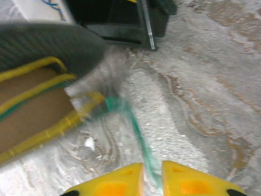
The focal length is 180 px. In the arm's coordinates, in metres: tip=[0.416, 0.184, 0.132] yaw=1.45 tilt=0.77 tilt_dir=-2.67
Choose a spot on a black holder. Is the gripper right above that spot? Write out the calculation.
Black holder: at (117, 14)
Spot straight below the gripper: (204, 151)
Offset right in the image ~ -0.105 m
Offset up in the image ~ 0.188 m
Image right, in the arm's axes = (cos(yaw), sin(yaw)) = (cos(1.45), sin(1.45)) = (0.121, 0.993)
Image up, in the arm's axes = (-sin(yaw), cos(yaw)) = (-0.993, 0.121)
Move = offset right * image right + offset up * image up = -0.105 * (0.121, 0.993) + 0.188 * (-0.993, 0.121) = (-0.199, -0.082) m
New position = tip + move = (0.416, 0.184) + (-0.199, -0.082) = (0.217, 0.102) m
Length of the move = sqrt((-0.199)**2 + (-0.082)**2) = 0.215 m
Lined up (within 0.02 m)? 0.215 >= 0.02, so no
